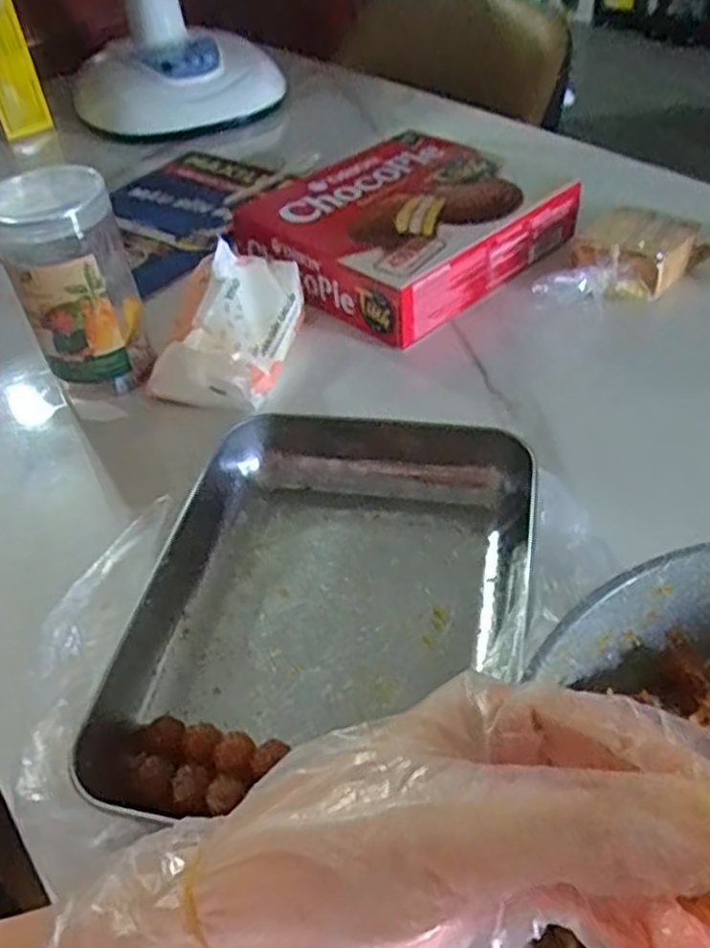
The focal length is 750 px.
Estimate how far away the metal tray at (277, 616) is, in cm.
41.4
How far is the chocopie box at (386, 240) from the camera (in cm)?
69.0
